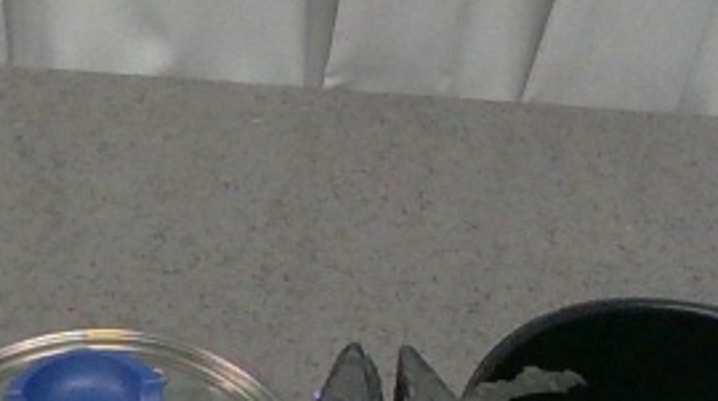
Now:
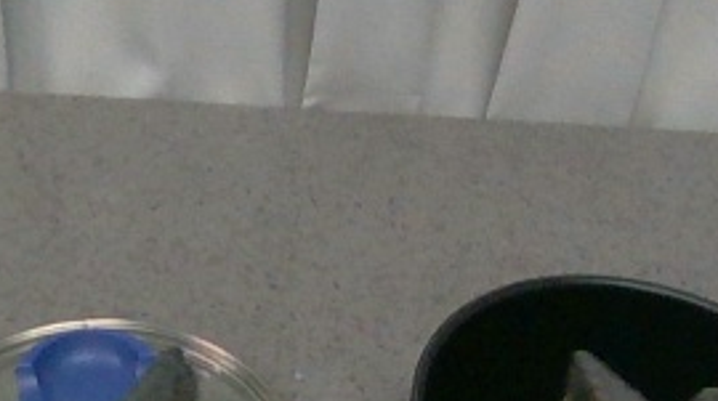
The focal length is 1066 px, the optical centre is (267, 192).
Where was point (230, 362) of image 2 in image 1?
[243, 380]
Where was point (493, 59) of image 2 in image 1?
[532, 39]
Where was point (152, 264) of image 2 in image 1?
[160, 264]
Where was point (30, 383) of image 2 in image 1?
out of view
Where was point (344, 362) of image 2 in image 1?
hidden
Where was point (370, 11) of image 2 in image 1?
out of view
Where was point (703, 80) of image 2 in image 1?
out of view
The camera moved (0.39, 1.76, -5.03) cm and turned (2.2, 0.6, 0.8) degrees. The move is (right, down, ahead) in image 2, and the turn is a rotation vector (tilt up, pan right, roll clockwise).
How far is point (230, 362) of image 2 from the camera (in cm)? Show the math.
In image 1: (243, 380)
Lens distortion: small
Corrected for the turn = (243, 380) rotated by (-2.2, -0.6, -0.8) degrees = (235, 423)
Disparity in y = 423 − 362 = 61 px
Pixels from centre = 423 − 192 = 231 px
Depth = (focal length × move down − pixels from centre × move ahead) ÷ disparity = (1066 × 1.76 − 231 × (-5.03)) ÷ 61 = (1876.16 − (-1161.93)) ÷ 61 = 3038.09 ÷ 61 = 49.8 cm
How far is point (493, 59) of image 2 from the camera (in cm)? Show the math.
In image 1: (532, 39)
Lens distortion: small
Corrected for the turn = (532, 39) rotated by (-2.2, -0.6, -0.8) degrees = (517, 77)
Disparity in x = 517 − 493 = 24 px
Pixels from centre = 517 − 267 = 250 px
Depth = (focal length × move right − pixels from centre × move ahead) ÷ disparity = (1066 × 0.39 − 250 × (-5.03)) ÷ 24 = (415.74 − (-1257.5)) ÷ 24 = 1673.24 ÷ 24 = 69.7 cm
